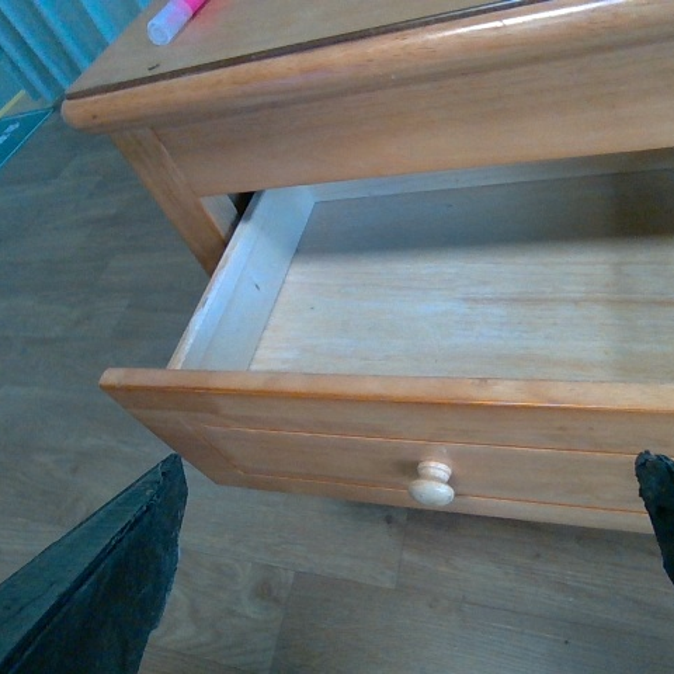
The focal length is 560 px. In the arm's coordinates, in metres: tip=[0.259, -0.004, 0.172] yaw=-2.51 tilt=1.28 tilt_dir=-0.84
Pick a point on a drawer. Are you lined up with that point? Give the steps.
Drawer: pixel (330, 407)
Going straight down, the gripper lands: below the image
Gap right in the image ~ -0.063 m
Gap up in the image ~ 0.110 m
Image right, in the arm's axes = (cos(yaw), sin(yaw)) = (cos(-2.51), sin(-2.51)) = (-0.807, -0.590)
Image up, in the arm's axes = (-sin(yaw), cos(yaw)) = (0.590, -0.807)
Move = gap right * image right + gap up * image up = -0.063 * (-0.807, -0.590) + 0.110 * (0.590, -0.807) = (0.116, -0.052) m
New position = tip + move = (0.259, -0.004) + (0.116, -0.052) = (0.375, -0.056) m
Length of the move = sqrt(0.116**2 + (-0.052)**2) = 0.127 m
Lined up (within 0.02 m)? 0.127 >= 0.02, so no
